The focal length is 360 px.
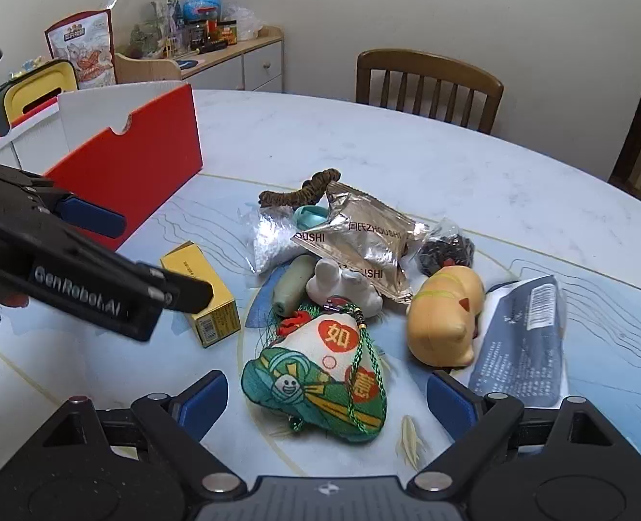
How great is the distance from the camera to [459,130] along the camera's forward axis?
51.7 centimetres

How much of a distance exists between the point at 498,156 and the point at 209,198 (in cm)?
38.1

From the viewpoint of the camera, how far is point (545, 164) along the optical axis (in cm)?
46.1

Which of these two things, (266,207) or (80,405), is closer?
(80,405)

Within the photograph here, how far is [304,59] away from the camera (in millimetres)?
1164

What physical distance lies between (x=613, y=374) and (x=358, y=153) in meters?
0.356

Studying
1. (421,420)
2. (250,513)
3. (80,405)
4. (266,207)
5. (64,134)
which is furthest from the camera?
(64,134)

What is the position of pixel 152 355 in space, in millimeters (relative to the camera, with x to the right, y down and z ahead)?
(-112, 61, 219)

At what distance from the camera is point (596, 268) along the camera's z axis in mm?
298

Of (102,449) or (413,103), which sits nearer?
(102,449)

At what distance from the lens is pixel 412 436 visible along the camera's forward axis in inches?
7.42

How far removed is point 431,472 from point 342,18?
128.7 centimetres

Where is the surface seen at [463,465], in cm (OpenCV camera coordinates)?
(2.8, 3.8, 5.8)

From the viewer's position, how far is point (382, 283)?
25.7 cm

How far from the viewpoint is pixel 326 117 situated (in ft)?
1.707

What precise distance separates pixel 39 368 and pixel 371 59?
1.112 meters

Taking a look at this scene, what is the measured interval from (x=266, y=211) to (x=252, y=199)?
0.069 meters

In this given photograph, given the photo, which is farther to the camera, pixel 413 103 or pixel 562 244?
pixel 413 103

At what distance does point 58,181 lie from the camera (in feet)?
0.762

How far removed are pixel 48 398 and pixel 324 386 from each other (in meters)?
0.195

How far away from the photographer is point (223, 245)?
302 millimetres

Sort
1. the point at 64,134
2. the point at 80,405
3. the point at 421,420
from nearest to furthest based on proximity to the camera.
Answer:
the point at 80,405 < the point at 421,420 < the point at 64,134

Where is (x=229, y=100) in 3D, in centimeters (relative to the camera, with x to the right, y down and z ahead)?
(-15.9, -28.8, 59.9)
